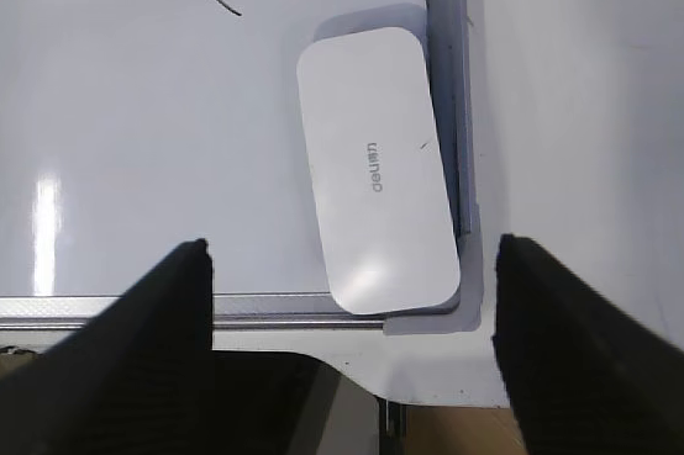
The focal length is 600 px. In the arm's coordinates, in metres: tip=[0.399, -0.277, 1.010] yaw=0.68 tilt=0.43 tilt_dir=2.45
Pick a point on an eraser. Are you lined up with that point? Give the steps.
Eraser: at (378, 169)
Going straight down, the gripper lands at: (374, 201)
Gap right in the picture ≈ 0.002 m
Gap up in the picture ≈ 0.015 m
Picture right, in the arm's axes = (cos(yaw), sin(yaw)) = (cos(0.68), sin(0.68)) = (0.778, 0.629)
Picture up, in the arm's axes = (-sin(yaw), cos(yaw)) = (-0.629, 0.778)
Move = gap right × picture right + gap up × picture up = 0.002 × (0.778, 0.629) + 0.015 × (-0.629, 0.778) = (-0.008, 0.013) m
Goal = tip + move = (0.399, -0.277) + (-0.008, 0.013) = (0.391, -0.264) m
Distance to move = √((-0.008)² + 0.013²) = 0.015 m
Lined up (within 0.02 m)? 0.015 < 0.02, so yes
